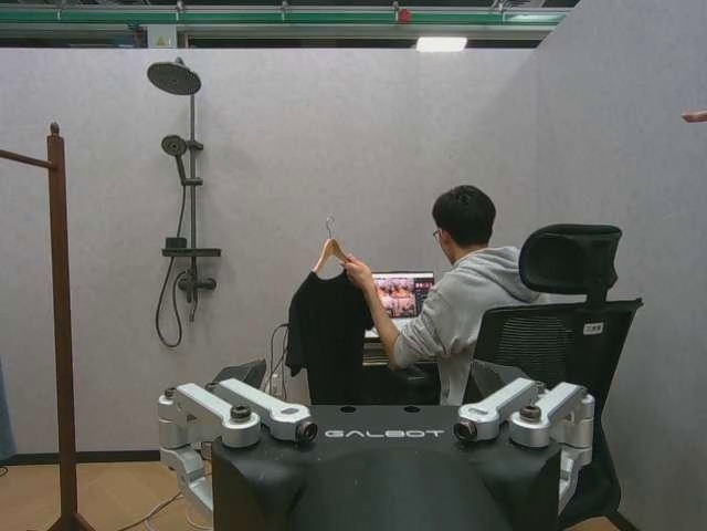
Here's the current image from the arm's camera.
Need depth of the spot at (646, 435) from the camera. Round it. Maybe 1.5 m.
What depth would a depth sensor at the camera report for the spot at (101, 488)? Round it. 2.0 m or so.
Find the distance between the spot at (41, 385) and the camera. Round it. Estimated at 2.3 m.
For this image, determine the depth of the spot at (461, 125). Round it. I'd say 2.3 m.
